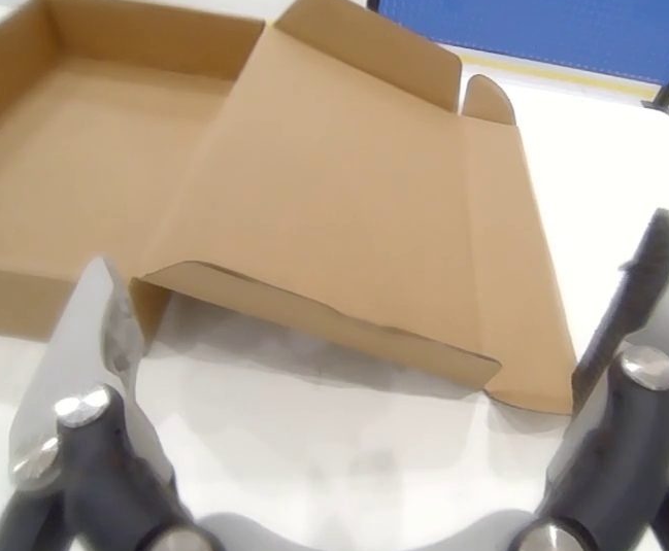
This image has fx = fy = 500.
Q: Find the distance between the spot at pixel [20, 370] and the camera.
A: Depth: 0.290 m.
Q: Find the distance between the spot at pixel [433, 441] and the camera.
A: Depth: 0.282 m.
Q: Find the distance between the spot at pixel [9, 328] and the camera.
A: Depth: 0.293 m.
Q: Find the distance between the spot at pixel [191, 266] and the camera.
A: Depth: 0.249 m.
